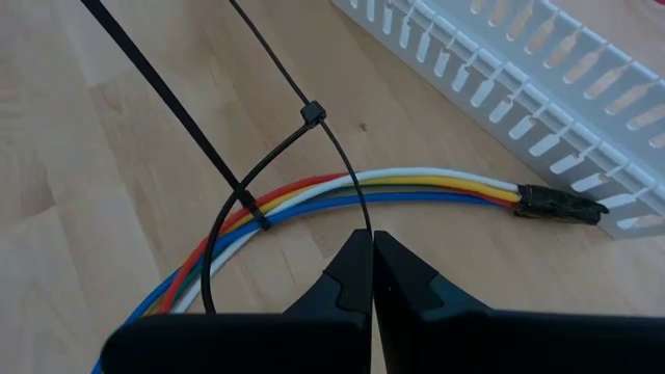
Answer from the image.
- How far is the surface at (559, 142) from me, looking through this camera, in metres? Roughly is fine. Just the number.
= 0.17
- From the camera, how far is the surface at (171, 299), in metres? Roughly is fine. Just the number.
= 0.18
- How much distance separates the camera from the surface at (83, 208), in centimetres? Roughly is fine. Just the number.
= 21
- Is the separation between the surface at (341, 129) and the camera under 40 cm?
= Yes
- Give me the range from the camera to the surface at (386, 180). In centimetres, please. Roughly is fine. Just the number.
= 19
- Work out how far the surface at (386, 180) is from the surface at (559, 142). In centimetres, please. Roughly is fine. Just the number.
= 9
